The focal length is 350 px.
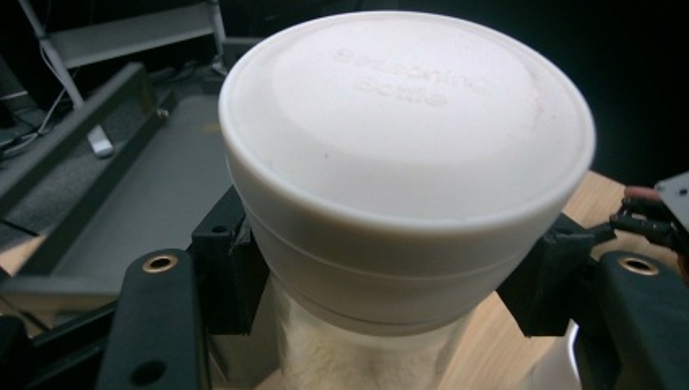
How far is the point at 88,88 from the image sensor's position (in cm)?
194.7

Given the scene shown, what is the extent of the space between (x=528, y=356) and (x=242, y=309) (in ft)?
0.893

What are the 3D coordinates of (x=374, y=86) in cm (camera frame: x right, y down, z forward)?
(0.6, -2.1, 6.9)

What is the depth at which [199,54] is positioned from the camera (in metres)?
2.357

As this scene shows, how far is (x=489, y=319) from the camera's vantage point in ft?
0.967

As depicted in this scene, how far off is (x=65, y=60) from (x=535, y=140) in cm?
223.4

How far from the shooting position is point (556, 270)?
0.078 m

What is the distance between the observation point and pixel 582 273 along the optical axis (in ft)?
0.259

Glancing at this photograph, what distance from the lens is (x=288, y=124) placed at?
6.2cm

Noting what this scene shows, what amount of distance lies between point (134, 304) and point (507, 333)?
0.296 meters

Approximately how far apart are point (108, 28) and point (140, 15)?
18.4cm

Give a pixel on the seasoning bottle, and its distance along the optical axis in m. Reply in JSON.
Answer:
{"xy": [407, 187], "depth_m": 0.054}

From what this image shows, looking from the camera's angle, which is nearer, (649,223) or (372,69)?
(372,69)

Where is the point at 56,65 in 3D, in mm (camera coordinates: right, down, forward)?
(-1364, -612, 1653)

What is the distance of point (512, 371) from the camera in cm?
26.4

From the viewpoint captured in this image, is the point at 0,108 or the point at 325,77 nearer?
the point at 325,77

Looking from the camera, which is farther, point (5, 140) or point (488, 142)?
point (5, 140)

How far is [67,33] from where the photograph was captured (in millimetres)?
1652
